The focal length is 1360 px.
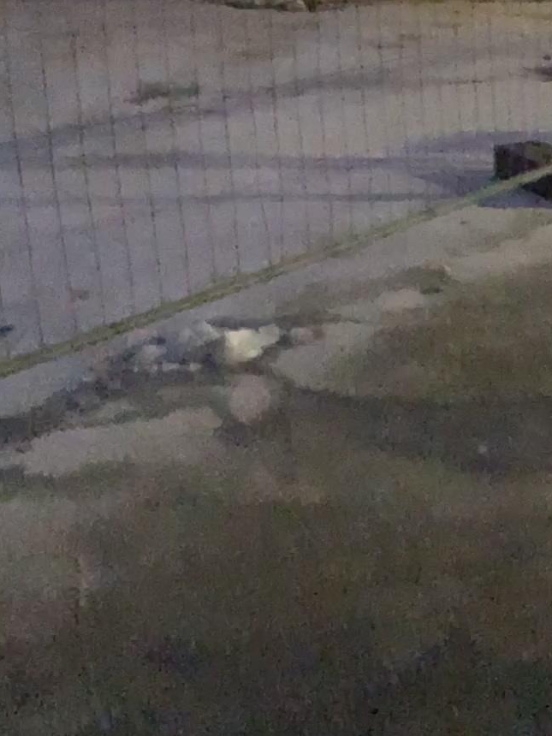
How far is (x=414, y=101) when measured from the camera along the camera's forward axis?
459 centimetres

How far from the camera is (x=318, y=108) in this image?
435 centimetres

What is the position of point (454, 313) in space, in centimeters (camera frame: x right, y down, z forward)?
(56, -17, 428)

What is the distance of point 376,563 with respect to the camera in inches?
116

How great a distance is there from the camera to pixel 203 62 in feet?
13.1

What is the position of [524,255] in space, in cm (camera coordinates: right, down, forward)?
(86, -39, 469)

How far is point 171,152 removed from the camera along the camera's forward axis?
13.1 ft

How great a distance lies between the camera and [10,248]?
370 centimetres

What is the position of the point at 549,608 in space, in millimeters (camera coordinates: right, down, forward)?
(541, 472, 2741)

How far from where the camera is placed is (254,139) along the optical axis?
421 cm

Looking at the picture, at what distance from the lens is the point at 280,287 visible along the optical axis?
14.8 feet

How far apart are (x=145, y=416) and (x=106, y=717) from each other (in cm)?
129

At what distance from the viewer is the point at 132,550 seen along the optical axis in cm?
307
